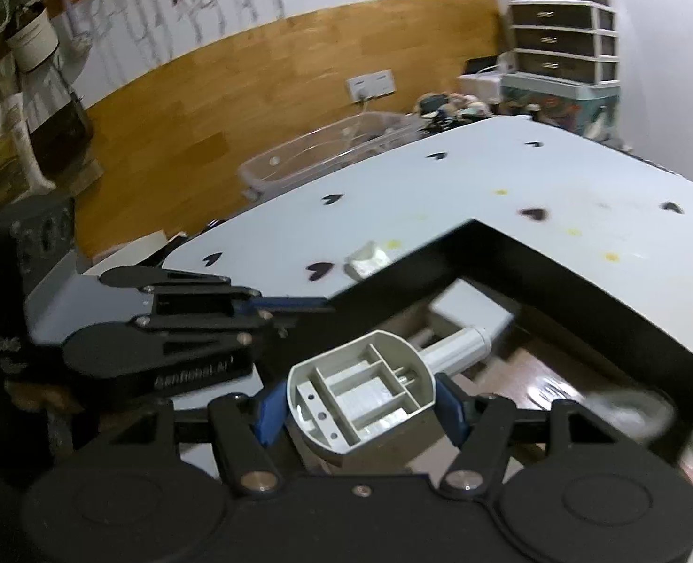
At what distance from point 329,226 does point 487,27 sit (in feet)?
4.327

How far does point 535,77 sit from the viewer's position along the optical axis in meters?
0.867

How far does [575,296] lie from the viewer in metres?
0.174

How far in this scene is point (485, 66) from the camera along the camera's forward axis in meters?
1.108

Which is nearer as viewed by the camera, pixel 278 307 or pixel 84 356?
pixel 84 356

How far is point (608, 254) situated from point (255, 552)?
1.144 feet

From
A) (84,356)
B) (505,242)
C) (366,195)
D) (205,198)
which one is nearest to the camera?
(84,356)

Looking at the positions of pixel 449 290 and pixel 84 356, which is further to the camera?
pixel 449 290

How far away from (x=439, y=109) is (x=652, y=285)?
3.132 feet

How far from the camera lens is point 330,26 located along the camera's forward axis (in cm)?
90.6

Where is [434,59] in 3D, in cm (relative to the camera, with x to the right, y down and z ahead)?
(31.5, -82.9, 108.4)

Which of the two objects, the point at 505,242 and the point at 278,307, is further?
the point at 505,242

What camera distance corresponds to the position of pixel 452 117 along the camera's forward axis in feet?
3.207

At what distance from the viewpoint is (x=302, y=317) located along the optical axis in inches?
7.81

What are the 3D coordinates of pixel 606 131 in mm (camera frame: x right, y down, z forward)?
(869, -523, 864)

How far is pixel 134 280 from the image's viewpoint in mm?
184

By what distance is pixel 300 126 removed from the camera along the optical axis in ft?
3.460

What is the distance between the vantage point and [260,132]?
102.0cm

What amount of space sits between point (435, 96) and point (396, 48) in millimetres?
226

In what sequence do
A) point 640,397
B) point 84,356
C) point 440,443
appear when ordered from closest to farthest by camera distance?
point 84,356 → point 640,397 → point 440,443

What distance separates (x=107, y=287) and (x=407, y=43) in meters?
1.250

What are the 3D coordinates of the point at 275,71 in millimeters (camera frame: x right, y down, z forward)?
(-227, -648, 930)

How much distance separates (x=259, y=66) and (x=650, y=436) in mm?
1158
